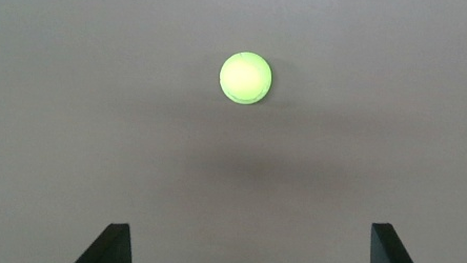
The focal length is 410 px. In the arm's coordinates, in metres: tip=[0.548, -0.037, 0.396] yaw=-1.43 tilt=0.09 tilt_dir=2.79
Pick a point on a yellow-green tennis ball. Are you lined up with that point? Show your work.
Yellow-green tennis ball: pixel (245, 72)
Going straight down, the gripper lands at: (282, 73)
Error right in the picture ≈ -0.045 m
Error up in the picture ≈ 0.010 m
Picture right, in the arm's axes = (cos(yaw), sin(yaw)) = (cos(-1.43), sin(-1.43)) = (0.140, -0.990)
Picture up, in the arm's axes = (-sin(yaw), cos(yaw)) = (0.990, 0.140)
Move = error right × picture right + error up × picture up = -0.045 × (0.140, -0.990) + 0.010 × (0.990, 0.140) = (0.004, 0.046) m
New position = tip + move = (0.548, -0.037) + (0.004, 0.046) = (0.552, 0.009) m
Distance to move = √(0.004² + 0.046²) = 0.046 m
Lined up (within 0.02 m)? 0.046 ≥ 0.02, so no
